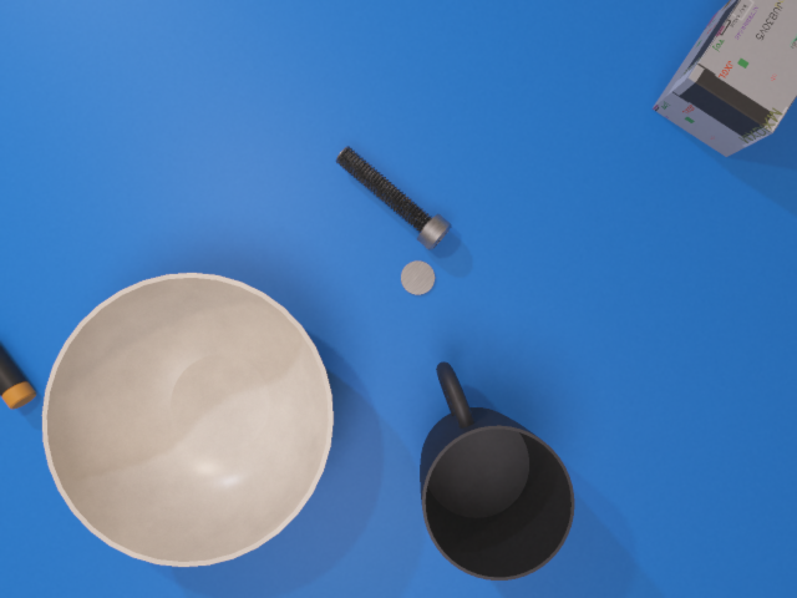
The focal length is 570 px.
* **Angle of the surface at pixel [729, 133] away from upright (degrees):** 0
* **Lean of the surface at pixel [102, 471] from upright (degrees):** 29
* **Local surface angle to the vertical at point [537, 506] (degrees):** 2
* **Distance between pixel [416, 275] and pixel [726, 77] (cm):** 24.7
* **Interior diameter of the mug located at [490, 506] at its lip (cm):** 8.3
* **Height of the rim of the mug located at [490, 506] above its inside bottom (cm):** 9.2
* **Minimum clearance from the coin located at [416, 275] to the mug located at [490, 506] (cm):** 6.2
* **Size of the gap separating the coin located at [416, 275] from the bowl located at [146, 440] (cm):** 8.6
